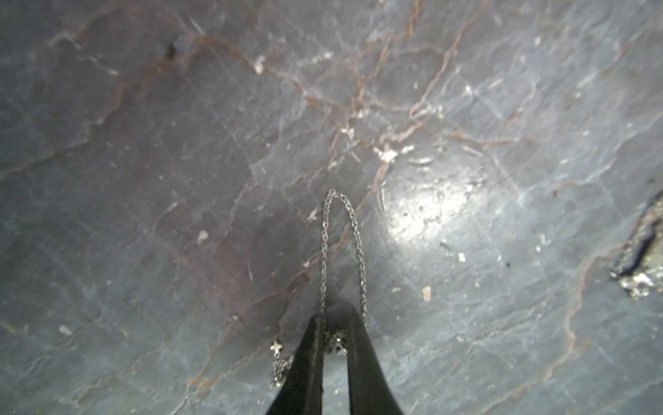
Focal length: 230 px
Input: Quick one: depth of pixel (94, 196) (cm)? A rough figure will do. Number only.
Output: 8
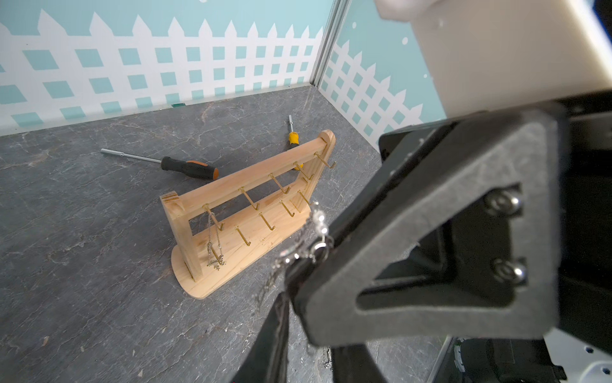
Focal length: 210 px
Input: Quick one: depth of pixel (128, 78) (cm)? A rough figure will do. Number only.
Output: 45
